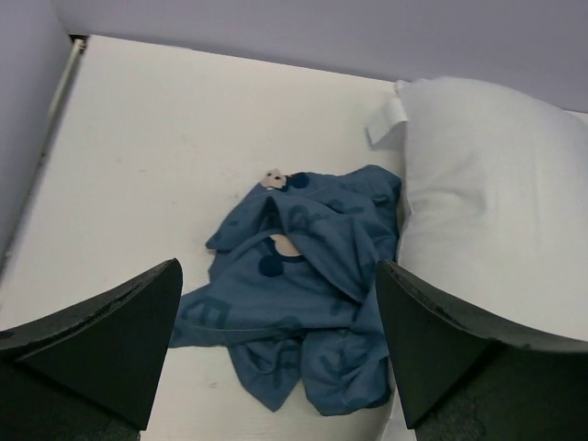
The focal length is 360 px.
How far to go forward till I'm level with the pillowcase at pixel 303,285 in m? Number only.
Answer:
0.150
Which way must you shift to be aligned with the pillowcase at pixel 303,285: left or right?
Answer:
right
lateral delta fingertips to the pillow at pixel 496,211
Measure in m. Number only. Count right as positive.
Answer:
+0.236
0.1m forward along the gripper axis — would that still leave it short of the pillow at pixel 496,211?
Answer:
Yes.
